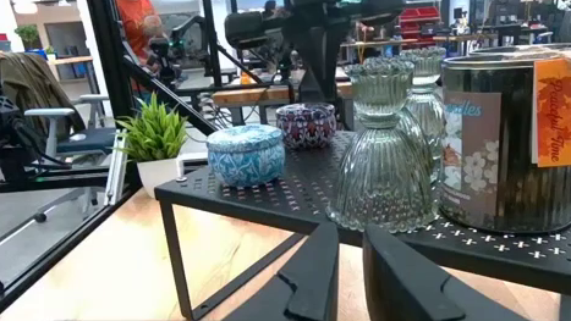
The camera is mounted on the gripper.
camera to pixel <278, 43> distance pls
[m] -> 0.461 m
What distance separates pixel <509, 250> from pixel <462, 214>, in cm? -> 3.3 cm
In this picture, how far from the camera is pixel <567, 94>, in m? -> 0.171 m
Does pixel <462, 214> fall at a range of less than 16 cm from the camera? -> no
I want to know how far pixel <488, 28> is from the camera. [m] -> 3.342 m
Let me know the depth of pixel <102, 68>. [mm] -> 726 mm
